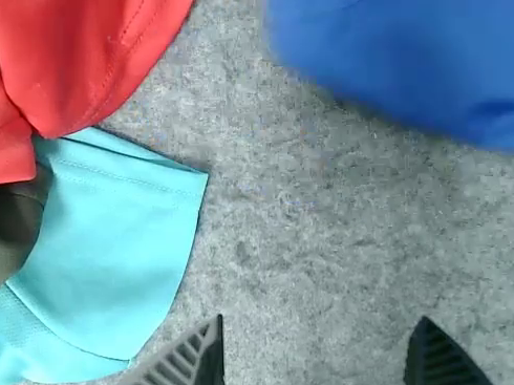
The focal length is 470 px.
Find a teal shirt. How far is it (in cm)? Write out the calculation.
Location: (98, 261)
Opposite edges: (13, 383), (147, 149)
Size in the image = √((147 − 13)² + (383 − 149)²) = 270 px
Physical size ≈ 12.8 cm
Distance from the camera = focal length × physical size / size in the image = 470 × 12.8 / 270 = 22.3 cm
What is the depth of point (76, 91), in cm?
18.5
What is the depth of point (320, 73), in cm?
21.4
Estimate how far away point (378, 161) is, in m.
0.224
